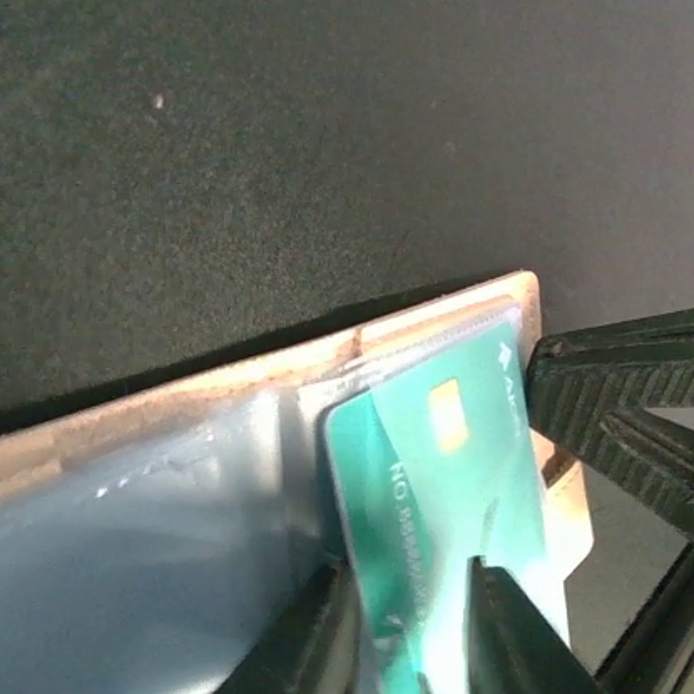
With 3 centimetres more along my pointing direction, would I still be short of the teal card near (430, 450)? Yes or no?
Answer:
no
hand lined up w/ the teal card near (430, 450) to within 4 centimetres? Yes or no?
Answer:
yes
